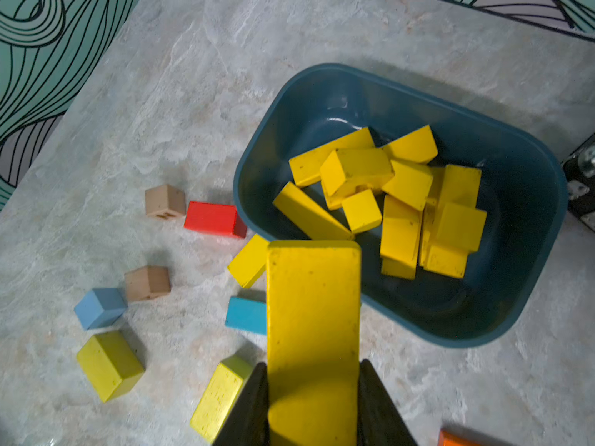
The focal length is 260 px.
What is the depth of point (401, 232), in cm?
23.3
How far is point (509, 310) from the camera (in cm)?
17.4
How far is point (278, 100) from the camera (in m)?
0.239
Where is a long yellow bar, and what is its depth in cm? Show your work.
Pixel: (312, 299)
Endpoints: (267, 350), (359, 350)
Size in the image = 359 − 267 = 92 px
Actual size ≈ 2.8 cm
Distance from the camera = focal length × actual size / size in the image = 260 × 2.8 / 92 = 7.9 cm
